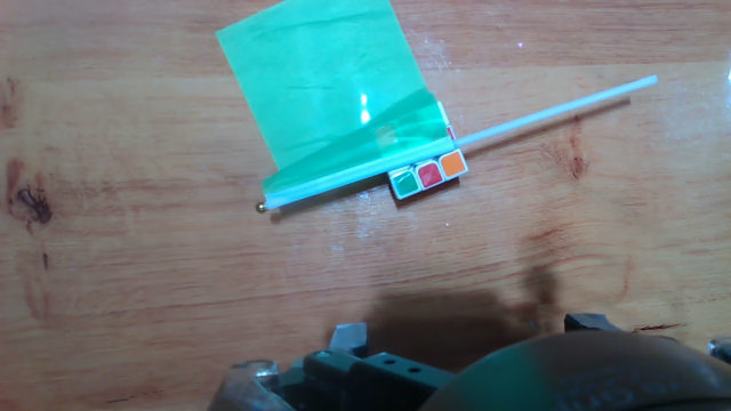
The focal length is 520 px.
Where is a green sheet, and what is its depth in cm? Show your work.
Position in the image: (340, 101)
Opposite edges: (251, 106), (412, 57)
Apparent size = sqrt((412 - 251)^2 + (106 - 57)^2) = 168 px
Actual size ≈ 13.8 cm
Depth = focal length * actual size / apparent size = 520 * 13.8 / 168 = 42.7 cm
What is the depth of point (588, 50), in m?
0.422
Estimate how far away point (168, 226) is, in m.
0.424
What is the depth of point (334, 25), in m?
0.422
